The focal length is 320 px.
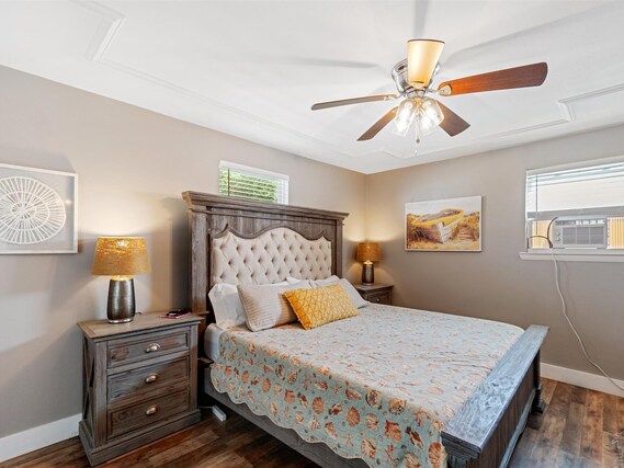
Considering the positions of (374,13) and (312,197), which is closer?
(374,13)

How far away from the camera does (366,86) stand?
7.57ft

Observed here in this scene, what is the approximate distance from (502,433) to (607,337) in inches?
83.1

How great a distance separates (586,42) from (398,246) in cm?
301

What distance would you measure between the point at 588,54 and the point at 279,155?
9.10 feet

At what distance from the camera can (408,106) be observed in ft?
6.22

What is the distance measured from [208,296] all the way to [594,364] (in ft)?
11.9

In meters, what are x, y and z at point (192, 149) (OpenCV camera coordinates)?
(-1.10, -0.78, 3.02)

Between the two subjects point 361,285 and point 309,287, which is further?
point 361,285

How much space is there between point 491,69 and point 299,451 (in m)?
2.65

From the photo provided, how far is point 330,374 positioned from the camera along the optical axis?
172cm

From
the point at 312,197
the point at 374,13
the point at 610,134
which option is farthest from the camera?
the point at 312,197

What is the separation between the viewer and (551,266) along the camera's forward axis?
319 centimetres

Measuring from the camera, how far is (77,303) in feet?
7.79

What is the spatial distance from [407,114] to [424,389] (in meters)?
1.52

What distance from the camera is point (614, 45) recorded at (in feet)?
5.89

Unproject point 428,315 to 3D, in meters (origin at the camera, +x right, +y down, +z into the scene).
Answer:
(1.13, 0.79, 3.07)

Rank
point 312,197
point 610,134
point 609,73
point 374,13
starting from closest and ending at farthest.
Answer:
point 374,13 → point 609,73 → point 610,134 → point 312,197

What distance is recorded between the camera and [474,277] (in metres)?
3.73

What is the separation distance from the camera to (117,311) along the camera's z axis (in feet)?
7.58

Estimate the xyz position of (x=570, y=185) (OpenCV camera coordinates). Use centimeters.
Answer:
(260, -48, 313)

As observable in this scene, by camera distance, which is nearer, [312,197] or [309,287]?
[309,287]

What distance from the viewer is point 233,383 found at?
90.5 inches
